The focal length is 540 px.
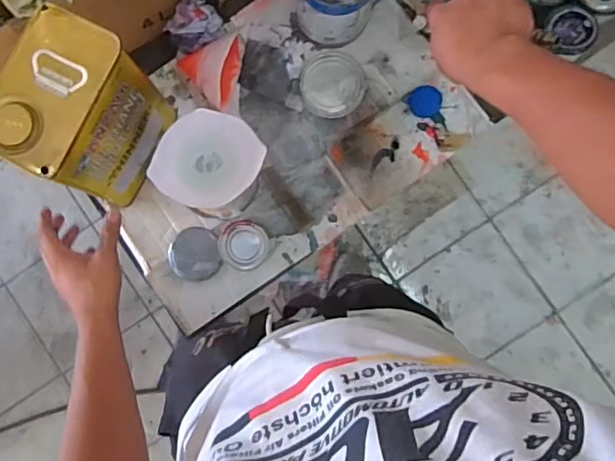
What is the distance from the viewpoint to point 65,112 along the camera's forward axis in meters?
0.539

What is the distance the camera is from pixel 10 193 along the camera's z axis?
146.8cm

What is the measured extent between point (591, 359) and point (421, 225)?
1.847 ft

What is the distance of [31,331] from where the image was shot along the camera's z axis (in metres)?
1.440

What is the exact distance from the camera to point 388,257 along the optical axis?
1.499 meters

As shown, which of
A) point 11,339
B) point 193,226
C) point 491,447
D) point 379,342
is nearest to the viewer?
point 491,447

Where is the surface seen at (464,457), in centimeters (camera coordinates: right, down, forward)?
(7.6, 11.1, 27.3)

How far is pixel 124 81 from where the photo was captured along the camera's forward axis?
0.580 m

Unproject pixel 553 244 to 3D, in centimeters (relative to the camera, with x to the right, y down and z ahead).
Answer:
(65.9, 4.0, 155.3)

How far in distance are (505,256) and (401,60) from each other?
0.867 m

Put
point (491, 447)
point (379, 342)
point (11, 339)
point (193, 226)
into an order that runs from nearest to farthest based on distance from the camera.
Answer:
1. point (491, 447)
2. point (379, 342)
3. point (193, 226)
4. point (11, 339)

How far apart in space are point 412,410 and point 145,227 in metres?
0.552

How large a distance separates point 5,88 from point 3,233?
107.4cm

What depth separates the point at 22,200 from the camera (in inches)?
58.34

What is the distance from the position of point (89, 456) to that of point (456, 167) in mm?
1282

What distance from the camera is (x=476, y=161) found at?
1508 mm

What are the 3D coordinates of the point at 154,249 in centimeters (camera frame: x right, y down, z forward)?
(-22.5, 2.8, 77.1)

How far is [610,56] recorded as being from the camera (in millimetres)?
1592

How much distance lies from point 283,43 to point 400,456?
0.653m

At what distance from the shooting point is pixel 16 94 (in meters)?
0.544

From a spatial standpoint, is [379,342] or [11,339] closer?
[379,342]

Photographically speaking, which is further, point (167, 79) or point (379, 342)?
point (167, 79)

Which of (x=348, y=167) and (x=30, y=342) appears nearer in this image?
(x=348, y=167)
